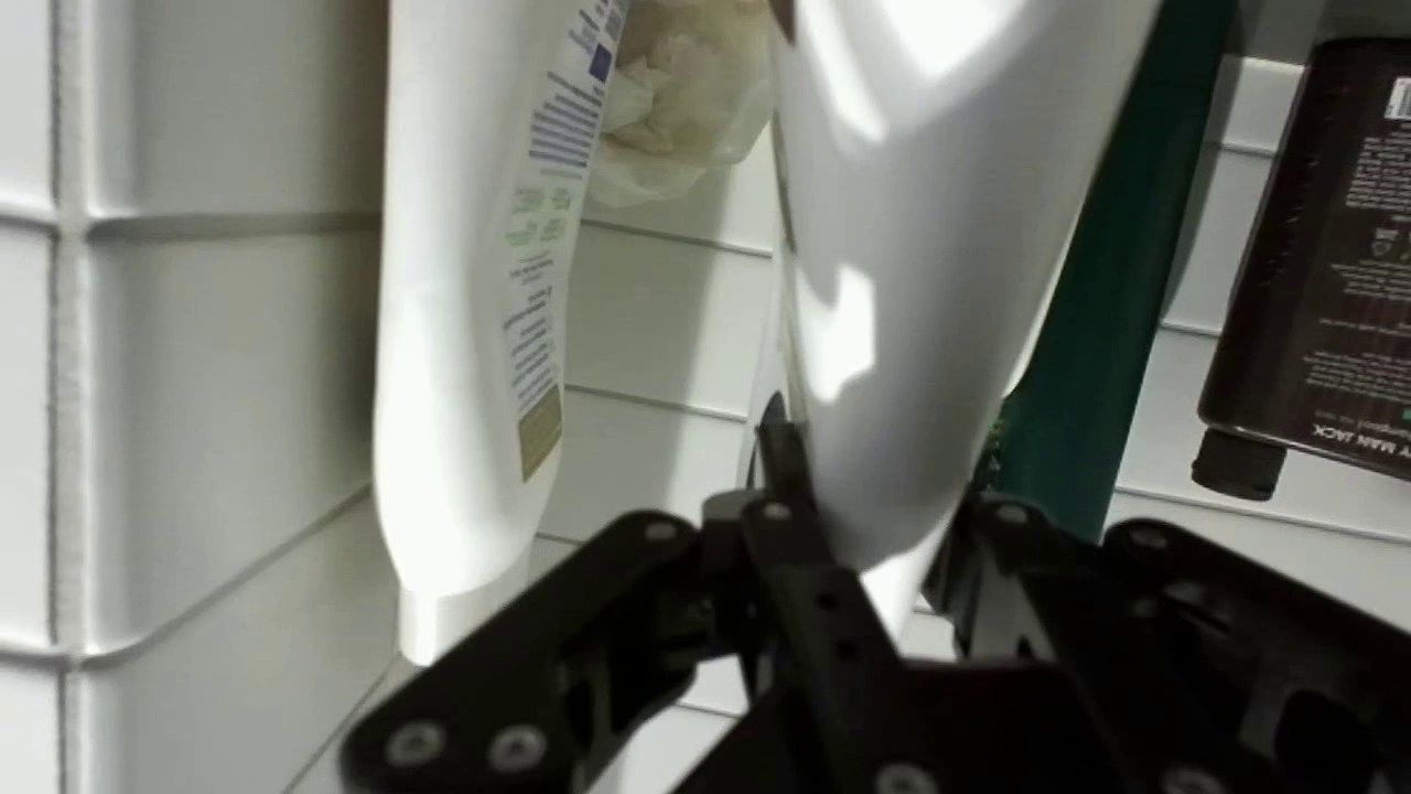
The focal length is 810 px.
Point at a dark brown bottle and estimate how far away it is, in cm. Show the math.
Location: (1323, 276)
Edges: (1301, 79), (1301, 451)
Apparent size = 451 - 79 = 372 px
True size: about 12.8 cm
Depth = focal length * true size / apparent size = 810 * 12.8 / 372 = 27.9 cm
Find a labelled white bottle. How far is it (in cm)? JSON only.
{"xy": [469, 310], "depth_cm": 16.9}
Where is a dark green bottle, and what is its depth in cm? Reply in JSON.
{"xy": [1113, 286], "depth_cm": 25.9}
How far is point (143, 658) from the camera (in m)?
0.146
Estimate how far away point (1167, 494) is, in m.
0.351
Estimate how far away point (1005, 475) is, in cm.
27.8
